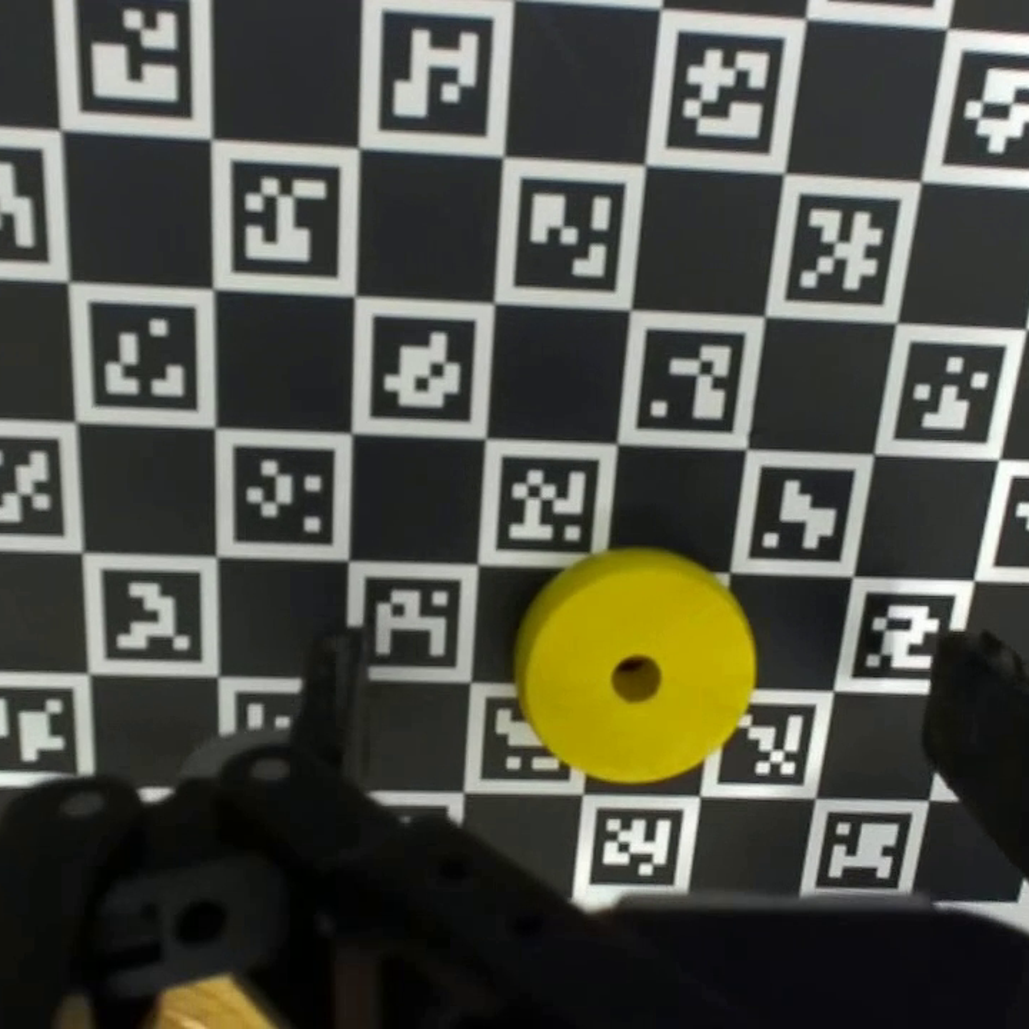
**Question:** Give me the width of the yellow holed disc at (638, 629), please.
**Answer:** 3.6 cm

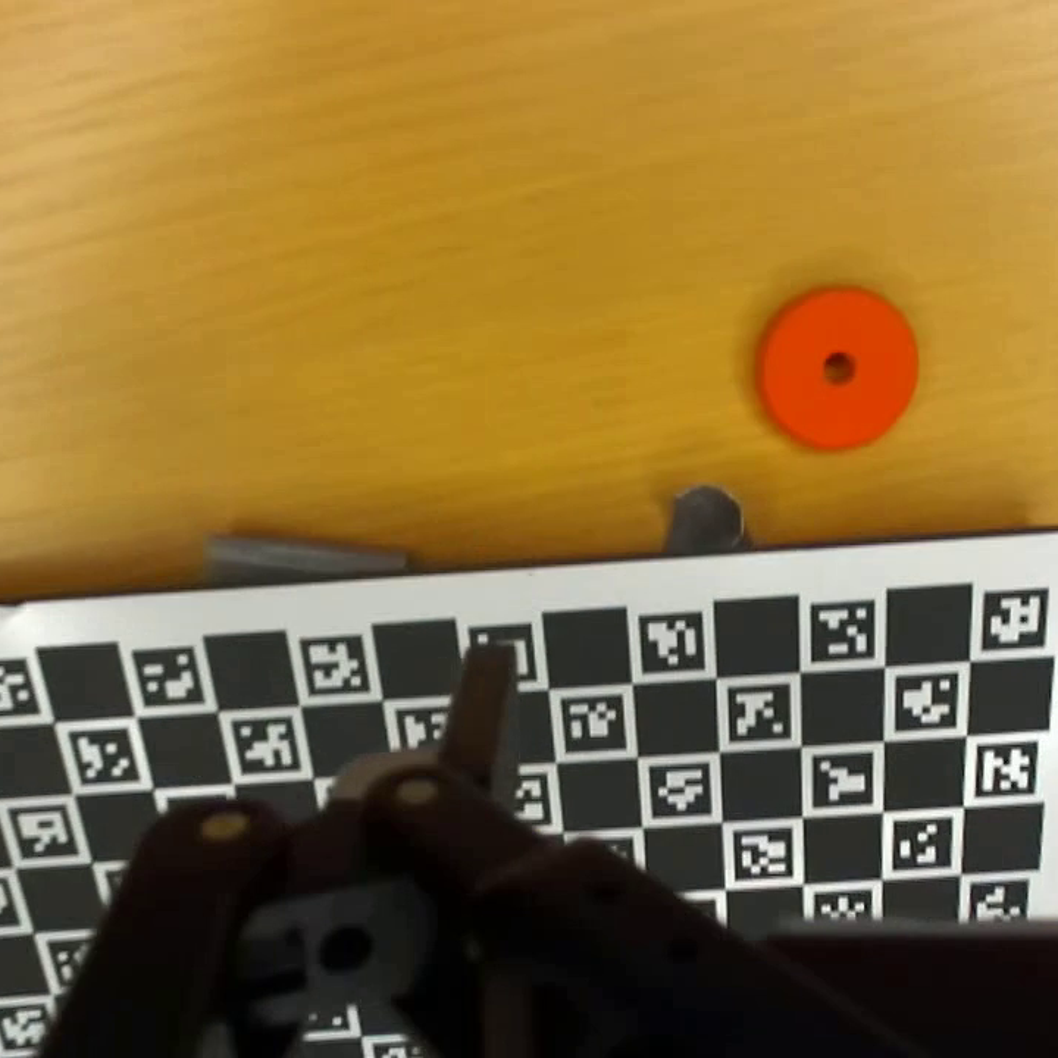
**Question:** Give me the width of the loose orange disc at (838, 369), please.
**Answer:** 3.6 cm

